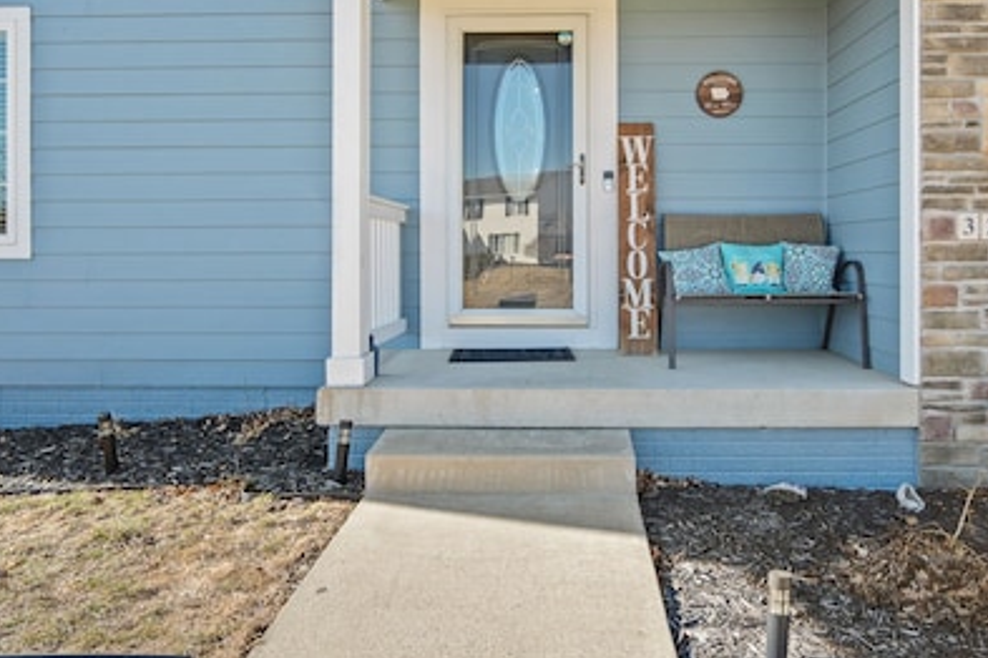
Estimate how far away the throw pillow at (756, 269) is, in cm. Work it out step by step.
Edges: (723, 268), (784, 268)
Actual size ≈ 34.1 cm
Size in the image = 784 - 723 = 61 px
Focal length ≈ 900 px
Distance from the camera = focal length × actual size / size in the image = 900 × 34.1 / 61 = 503.1 cm
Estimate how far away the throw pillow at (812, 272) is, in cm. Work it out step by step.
Edges: (782, 258), (840, 258)
Actual size ≈ 31.3 cm
Size in the image = 840 - 782 = 58 px
Distance from the camera = focal length × actual size / size in the image = 900 × 31.3 / 58 = 485.7 cm
